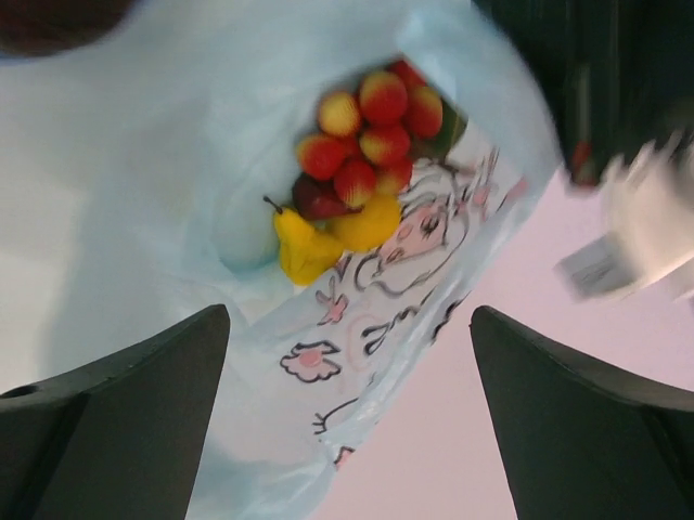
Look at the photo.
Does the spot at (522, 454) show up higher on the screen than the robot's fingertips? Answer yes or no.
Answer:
no
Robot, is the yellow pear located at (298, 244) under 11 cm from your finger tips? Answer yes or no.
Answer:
no
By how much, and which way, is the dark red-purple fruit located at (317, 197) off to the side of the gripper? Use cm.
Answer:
2.3 to the left
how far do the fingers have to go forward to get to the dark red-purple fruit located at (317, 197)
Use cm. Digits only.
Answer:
18.8
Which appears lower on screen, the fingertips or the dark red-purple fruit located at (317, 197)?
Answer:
the fingertips
